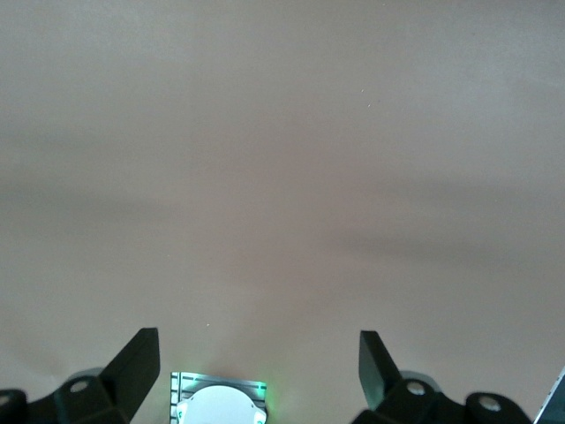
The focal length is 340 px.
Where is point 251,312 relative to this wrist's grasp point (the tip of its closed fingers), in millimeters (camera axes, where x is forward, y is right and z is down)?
(475, -52, 125)

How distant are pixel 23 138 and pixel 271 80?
39.9cm

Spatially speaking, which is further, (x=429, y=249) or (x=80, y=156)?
(x=429, y=249)

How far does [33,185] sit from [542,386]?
1.026 m

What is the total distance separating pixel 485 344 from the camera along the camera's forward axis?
2.148 ft

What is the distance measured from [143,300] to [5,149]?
334 mm

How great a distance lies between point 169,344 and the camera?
0.670 metres

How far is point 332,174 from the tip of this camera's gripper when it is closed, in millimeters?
407

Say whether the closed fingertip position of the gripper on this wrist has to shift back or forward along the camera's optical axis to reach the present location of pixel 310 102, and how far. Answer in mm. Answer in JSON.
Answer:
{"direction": "forward", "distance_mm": 340}

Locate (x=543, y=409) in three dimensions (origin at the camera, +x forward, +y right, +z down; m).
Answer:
(0.713, 0.543, 0.411)

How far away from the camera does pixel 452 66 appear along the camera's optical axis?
0.483 metres

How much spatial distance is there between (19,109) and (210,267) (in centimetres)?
38.2

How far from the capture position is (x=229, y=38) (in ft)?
1.561

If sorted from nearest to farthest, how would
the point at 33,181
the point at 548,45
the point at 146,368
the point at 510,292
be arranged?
the point at 146,368, the point at 548,45, the point at 33,181, the point at 510,292

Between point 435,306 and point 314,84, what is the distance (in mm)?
449

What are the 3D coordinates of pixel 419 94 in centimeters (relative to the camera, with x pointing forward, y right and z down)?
(49.7, 19.7, -17.4)

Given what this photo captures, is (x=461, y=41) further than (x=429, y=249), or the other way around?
(x=429, y=249)

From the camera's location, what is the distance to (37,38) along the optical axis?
0.480 meters

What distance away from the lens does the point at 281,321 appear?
644 mm

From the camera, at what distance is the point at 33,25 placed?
474mm

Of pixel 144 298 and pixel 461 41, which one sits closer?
pixel 461 41

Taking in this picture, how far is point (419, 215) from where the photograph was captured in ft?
1.850

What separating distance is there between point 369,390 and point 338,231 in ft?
1.484

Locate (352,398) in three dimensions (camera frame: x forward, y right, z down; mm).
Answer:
(711, 142, 389)

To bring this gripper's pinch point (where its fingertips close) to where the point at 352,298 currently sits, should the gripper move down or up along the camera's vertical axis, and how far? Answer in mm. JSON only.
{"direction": "down", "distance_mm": 95}

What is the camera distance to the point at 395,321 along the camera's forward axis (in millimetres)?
639

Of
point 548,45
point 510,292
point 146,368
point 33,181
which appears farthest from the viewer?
point 510,292
